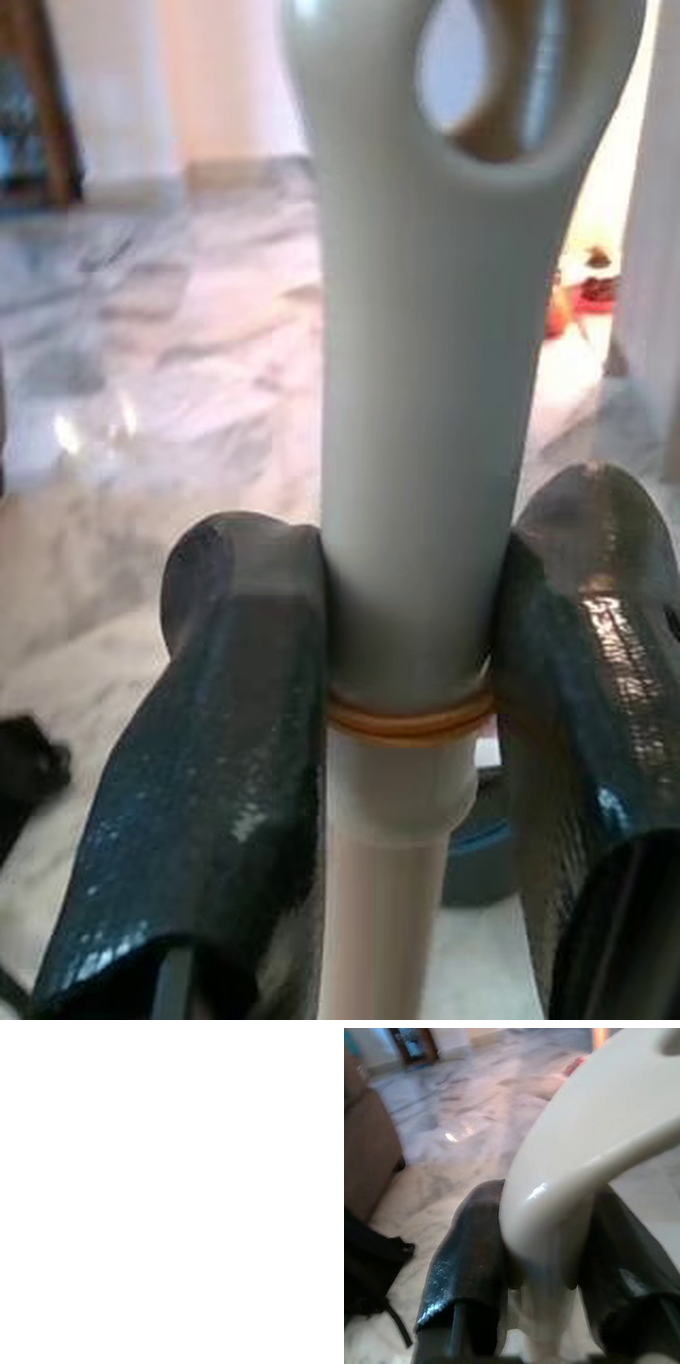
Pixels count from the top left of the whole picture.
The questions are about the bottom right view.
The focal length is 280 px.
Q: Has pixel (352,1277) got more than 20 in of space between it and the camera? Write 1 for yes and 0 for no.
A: 1
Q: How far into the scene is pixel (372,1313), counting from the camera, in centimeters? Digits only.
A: 99.4
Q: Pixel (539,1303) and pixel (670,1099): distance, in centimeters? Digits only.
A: 6.3
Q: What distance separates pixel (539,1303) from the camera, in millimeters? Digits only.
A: 82
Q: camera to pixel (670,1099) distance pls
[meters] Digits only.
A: 0.071
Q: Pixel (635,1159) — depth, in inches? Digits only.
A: 3.2
